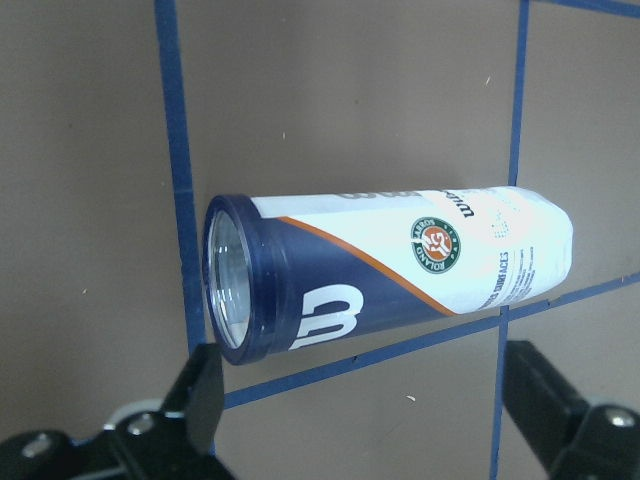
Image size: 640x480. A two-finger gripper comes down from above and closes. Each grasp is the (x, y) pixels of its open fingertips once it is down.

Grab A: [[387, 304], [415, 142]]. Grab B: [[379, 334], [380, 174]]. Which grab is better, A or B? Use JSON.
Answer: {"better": "B", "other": "finger_hits_object"}

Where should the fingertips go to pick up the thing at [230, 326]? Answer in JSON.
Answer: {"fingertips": [[407, 327], [415, 172]]}

